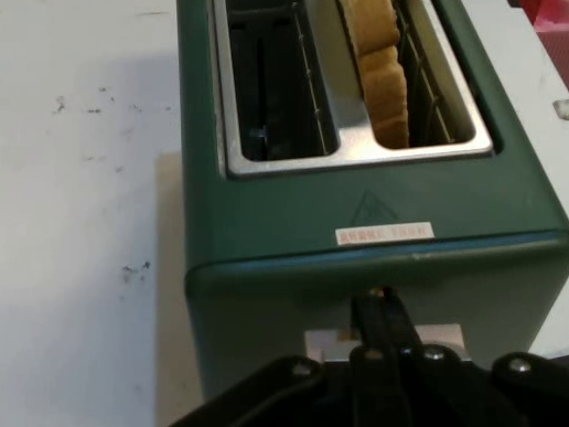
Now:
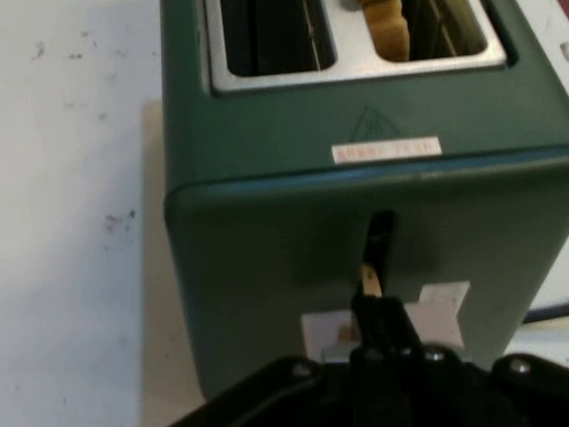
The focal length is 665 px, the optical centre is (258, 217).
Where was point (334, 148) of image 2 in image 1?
[338, 231]
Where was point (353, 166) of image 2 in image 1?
[355, 247]
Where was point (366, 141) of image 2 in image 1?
[366, 224]
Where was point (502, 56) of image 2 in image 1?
[489, 144]
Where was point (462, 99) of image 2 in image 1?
[453, 185]
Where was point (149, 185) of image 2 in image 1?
[163, 237]
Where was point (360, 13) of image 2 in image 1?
[360, 103]
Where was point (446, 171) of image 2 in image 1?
[438, 252]
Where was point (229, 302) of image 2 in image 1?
[242, 364]
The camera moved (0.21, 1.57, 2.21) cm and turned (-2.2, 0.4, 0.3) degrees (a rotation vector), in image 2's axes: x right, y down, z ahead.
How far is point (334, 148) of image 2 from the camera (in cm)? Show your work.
In image 1: (338, 231)
Lens distortion: small
Corrected for the turn = (338, 231) rotated by (2.2, -0.4, -0.3) degrees = (333, 205)
Parallax in y = 205 − 148 = 57 px
Pixels from centre = 205 − 217 = -12 px
Depth = (focal length × move down − pixels from centre × move ahead) ÷ parallax = (665 × 1.57 − (-12) × 2.21) ÷ 57 = (1044.05 − (-26.52)) ÷ 57 = 1070.57 ÷ 57 = 18.8 cm
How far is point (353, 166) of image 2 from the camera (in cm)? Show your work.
In image 1: (355, 247)
Lens distortion: small
Corrected for the turn = (355, 247) rotated by (2.2, -0.4, -0.3) degrees = (350, 221)
Parallax in y = 221 − 166 = 55 px
Pixels from centre = 221 − 217 = 4 px
Depth = (focal length × move down − pixels from centre × move ahead) ÷ parallax = (665 × 1.57 − 4 × 2.21) ÷ 55 = (1044.05 − 8.84) ÷ 55 = 1035.21 ÷ 55 = 18.8 cm
